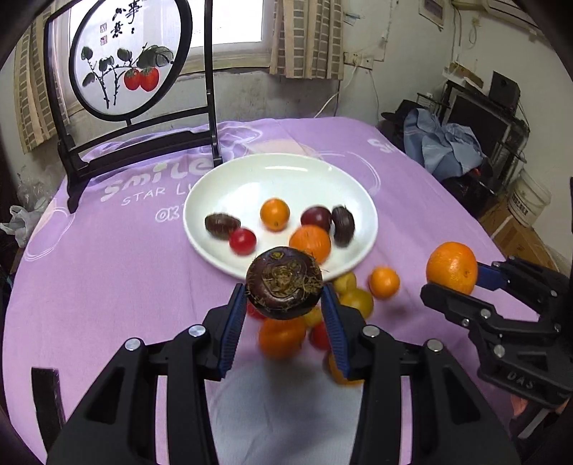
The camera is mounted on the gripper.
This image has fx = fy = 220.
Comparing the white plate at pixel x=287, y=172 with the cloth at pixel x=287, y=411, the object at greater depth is the white plate.
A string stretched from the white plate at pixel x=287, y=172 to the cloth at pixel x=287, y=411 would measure three hundred thirty-eight millimetres.
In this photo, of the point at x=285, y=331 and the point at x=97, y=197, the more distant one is the point at x=97, y=197.
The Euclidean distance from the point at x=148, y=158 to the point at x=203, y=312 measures three hundred fifty-one millimetres.
